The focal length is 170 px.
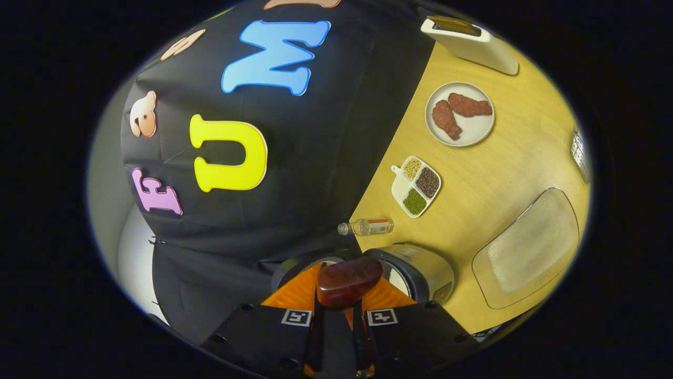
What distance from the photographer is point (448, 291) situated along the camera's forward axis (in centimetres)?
28.0

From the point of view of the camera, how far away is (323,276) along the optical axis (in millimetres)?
78

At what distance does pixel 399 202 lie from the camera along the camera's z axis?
0.54 metres

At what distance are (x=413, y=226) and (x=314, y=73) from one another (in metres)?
0.63

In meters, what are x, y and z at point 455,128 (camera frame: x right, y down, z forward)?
(0.294, -0.183, 0.314)

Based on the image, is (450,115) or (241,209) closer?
(450,115)

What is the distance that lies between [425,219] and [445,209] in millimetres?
81

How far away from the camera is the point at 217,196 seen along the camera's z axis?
2.033 feet

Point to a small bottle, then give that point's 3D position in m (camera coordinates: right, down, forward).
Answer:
[366,227], at (0.092, 0.118, 0.510)

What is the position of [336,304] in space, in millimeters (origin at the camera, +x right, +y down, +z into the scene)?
(-1, 69, 74)

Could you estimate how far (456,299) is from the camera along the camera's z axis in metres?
0.28

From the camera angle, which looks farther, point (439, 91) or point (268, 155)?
point (268, 155)

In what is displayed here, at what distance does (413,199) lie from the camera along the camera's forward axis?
47.7 cm

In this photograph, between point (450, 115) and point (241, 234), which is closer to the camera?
point (450, 115)

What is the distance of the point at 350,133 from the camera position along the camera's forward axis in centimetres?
57.6

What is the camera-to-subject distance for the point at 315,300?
7.7cm

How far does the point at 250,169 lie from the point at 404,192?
0.55m

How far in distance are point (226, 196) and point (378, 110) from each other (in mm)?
733
